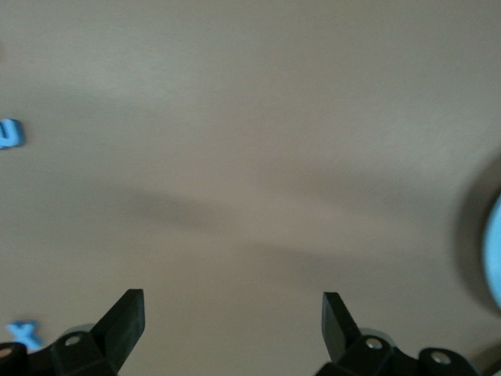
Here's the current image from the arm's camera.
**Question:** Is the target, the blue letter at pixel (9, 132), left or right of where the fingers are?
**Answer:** The blue letter at pixel (9, 132)? left.

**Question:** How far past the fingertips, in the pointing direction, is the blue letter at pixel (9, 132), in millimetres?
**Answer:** Approx. 122 millimetres.

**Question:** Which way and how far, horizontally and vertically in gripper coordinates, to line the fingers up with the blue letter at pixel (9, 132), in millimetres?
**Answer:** Move 214 millimetres to the left and 106 millimetres up.

